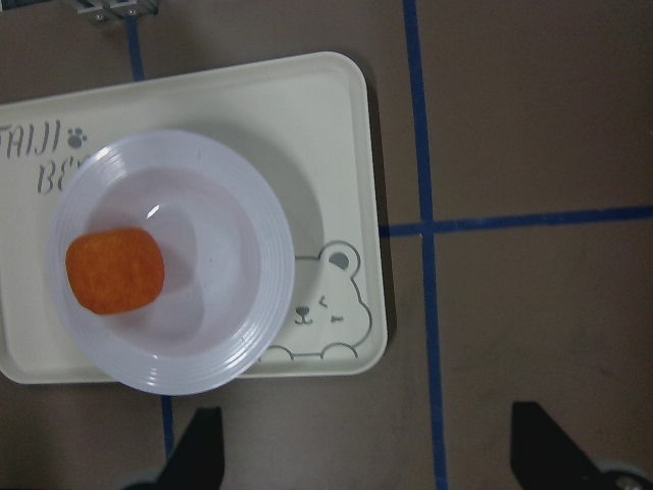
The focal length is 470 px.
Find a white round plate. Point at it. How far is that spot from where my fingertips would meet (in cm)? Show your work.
Where the fingertips would meet: at (363, 416), depth ≈ 16.0 cm
White round plate: at (173, 184), depth ≈ 41.2 cm
Forward = object depth - fingertip depth = 41.2 - 16.0 = 25.2 cm
Right of the fingertips ≈ -14.6 cm
Down from the fingertips ≈ -11.0 cm
Straight-line distance = sqrt(forward^2 + right^2 + down^2) = sqrt(25.2^2 + (-14.6)^2 + (-11.0)^2) = 31.1 cm
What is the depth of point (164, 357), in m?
0.434
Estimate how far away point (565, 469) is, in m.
0.112
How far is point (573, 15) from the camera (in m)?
0.362
